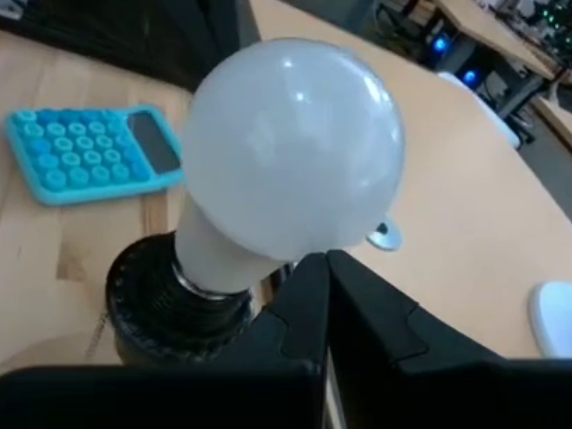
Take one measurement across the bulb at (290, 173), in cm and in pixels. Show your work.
Physical size ≈ 6.1 cm
Edges: (288, 259), (294, 39)
Apparent size = √((294 − 288)² + (259 − 39)²) = 220 px
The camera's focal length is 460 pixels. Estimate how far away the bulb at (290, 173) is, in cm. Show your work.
Distance = focal length × physical size / apparent size = 460 × 6.1 / 220 = 12.8 cm
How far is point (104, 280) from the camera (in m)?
0.38
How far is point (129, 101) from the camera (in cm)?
55.0
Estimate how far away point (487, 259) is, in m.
0.75
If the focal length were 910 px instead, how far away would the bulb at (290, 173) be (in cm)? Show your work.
Distance = focal length × physical size / apparent size = 910 × 6.1 / 220 = 25.2 cm
